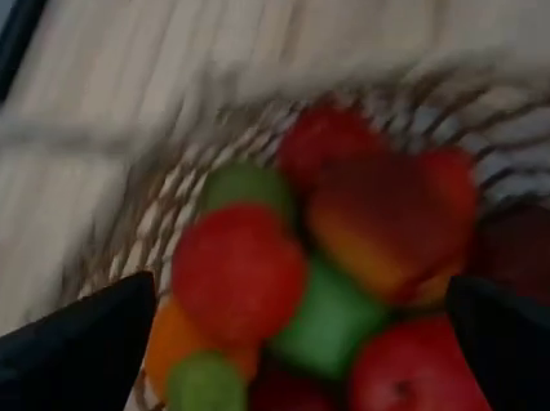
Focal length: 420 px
After a left-right flip of the picture, where would the produce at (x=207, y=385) sit relative to the dark red apple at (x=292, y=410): right or left? Answer: Right
To pass between the produce and the dark red apple without going around either, which side of the produce should the fingers skim past, right or left? Answer: Right
Reading the picture upward from its lower edge, which comes last, the dark red apple or the fruit at (x=238, y=278)? Answer: The fruit
